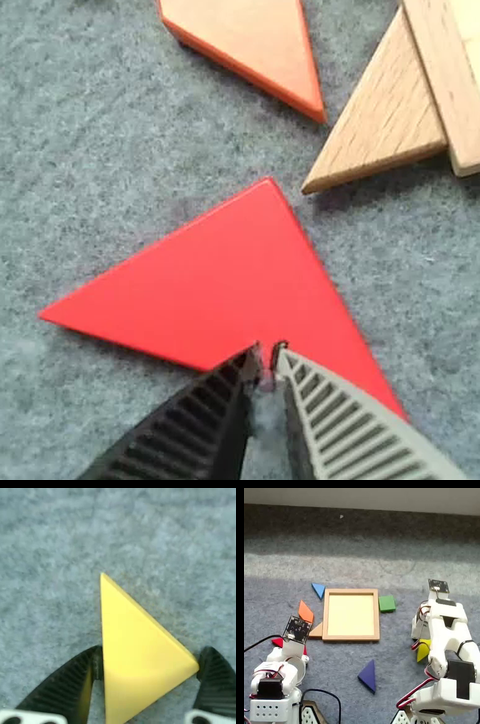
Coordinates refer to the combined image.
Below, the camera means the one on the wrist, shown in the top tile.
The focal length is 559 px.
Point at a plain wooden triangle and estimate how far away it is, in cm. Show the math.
Pixel: (381, 112)
Edges: (349, 99), (443, 150)
Size in pixels = sqrt((443 - 349)^2 + (150 - 99)^2) = 107 px
Actual size ≈ 2.4 cm
Distance = focal length * actual size / size in pixels = 559 * 2.4 / 107 = 12.5 cm
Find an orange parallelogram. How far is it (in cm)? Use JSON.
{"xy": [242, 32], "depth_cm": 13.4}
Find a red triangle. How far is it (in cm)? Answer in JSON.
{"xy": [222, 282], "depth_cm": 13.1}
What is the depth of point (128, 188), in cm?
14.6
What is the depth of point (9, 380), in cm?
14.8
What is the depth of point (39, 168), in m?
0.151
